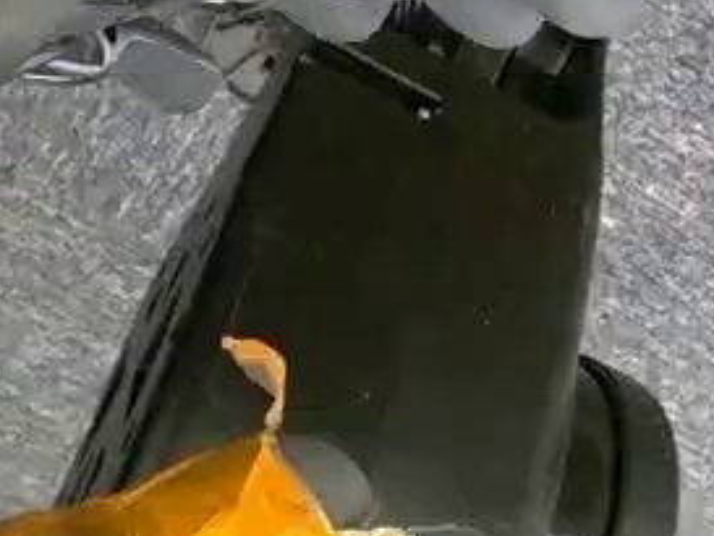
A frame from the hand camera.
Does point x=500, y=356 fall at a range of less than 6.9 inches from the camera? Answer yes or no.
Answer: no
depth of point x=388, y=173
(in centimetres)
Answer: 31.6 centimetres
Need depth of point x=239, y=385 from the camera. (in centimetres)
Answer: 27.1 centimetres
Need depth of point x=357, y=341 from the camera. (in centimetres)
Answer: 28.8 centimetres
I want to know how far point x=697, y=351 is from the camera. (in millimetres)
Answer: 978 millimetres
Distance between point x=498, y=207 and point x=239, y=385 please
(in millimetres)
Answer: 99 millimetres
